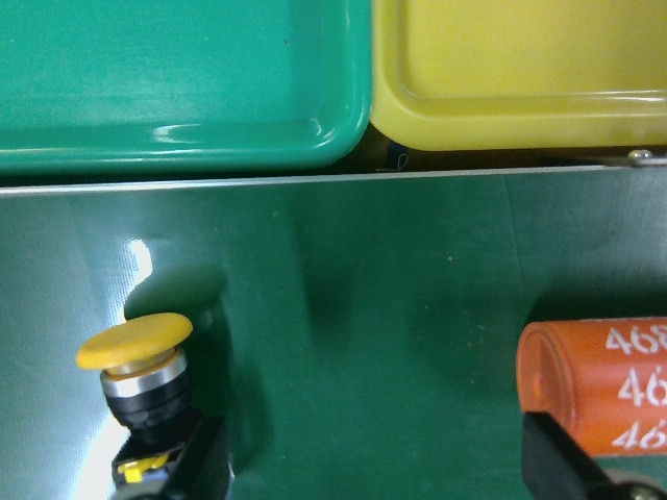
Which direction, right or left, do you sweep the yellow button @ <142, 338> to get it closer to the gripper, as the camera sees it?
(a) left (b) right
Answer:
(b) right
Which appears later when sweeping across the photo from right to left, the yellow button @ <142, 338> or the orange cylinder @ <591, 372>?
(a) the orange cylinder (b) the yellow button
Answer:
(b) the yellow button
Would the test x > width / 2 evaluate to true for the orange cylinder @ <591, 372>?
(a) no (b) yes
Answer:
(b) yes
